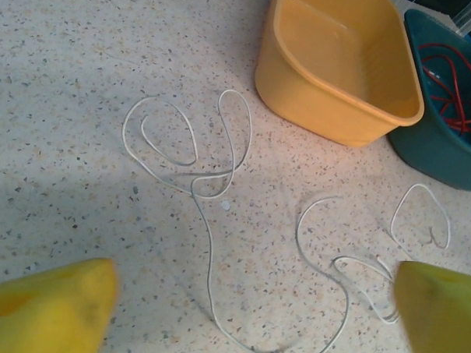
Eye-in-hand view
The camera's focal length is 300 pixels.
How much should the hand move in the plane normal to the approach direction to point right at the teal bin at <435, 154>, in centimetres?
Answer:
Right: 18.5 centimetres, then down: 5.7 centimetres
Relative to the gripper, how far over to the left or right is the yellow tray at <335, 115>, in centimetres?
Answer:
Right: 7.0 centimetres
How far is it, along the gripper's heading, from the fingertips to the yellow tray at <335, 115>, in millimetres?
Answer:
Around 187 millimetres
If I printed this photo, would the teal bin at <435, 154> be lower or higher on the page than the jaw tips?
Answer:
Higher
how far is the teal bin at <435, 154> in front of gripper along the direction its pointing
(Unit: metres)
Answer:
Around 0.214 metres
